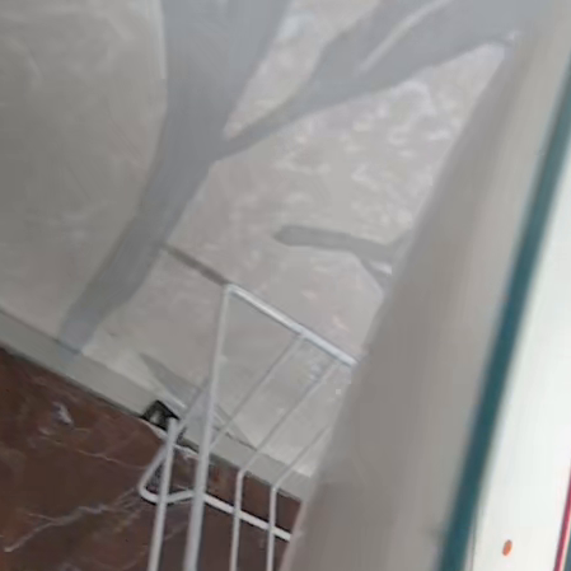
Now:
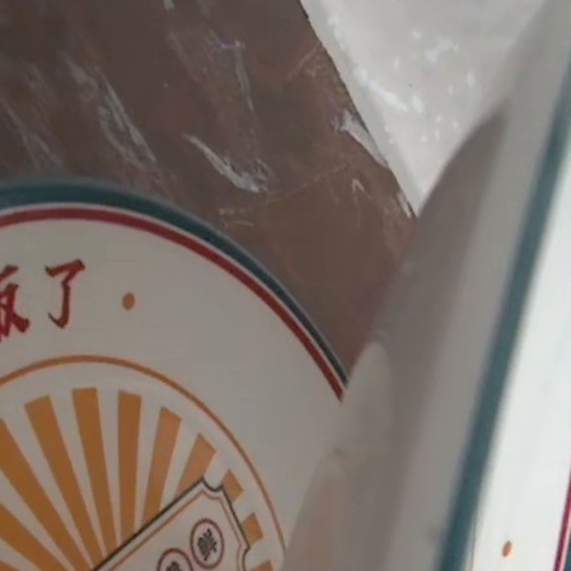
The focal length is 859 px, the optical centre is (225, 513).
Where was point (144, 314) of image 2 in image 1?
out of view
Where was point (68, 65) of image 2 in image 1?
out of view
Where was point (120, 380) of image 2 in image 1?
out of view
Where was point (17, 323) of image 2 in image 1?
out of view
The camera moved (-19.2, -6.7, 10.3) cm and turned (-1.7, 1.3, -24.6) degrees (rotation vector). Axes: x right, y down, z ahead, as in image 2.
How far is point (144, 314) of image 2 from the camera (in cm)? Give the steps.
Match in image 1: out of view, so can't triangulate
Depth ~ 21.3 cm
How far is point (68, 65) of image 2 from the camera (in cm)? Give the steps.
Match in image 1: out of view, so can't triangulate
Depth ~ 23.0 cm
